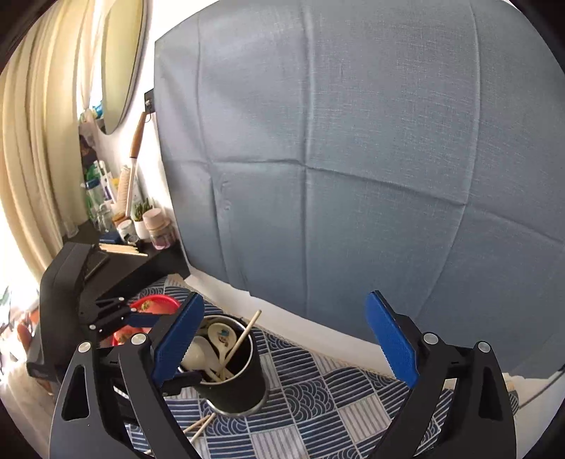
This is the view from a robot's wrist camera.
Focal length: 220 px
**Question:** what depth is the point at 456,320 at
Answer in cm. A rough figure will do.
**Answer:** Somewhere near 24 cm.

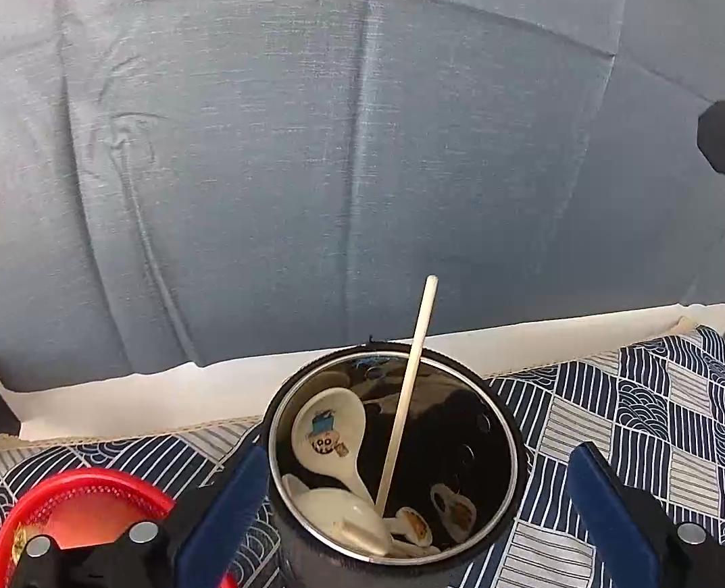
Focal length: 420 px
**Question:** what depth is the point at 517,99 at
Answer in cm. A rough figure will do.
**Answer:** Somewhere near 27 cm.

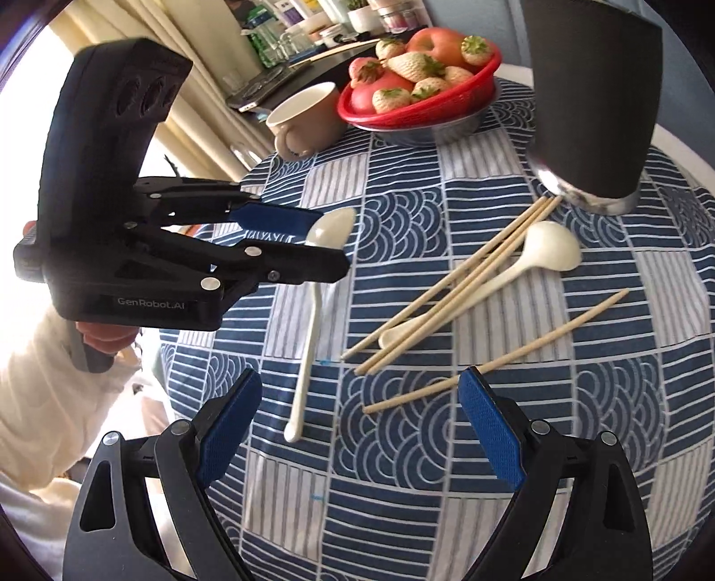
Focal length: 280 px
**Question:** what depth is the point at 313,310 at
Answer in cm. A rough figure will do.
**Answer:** Somewhere near 21 cm.

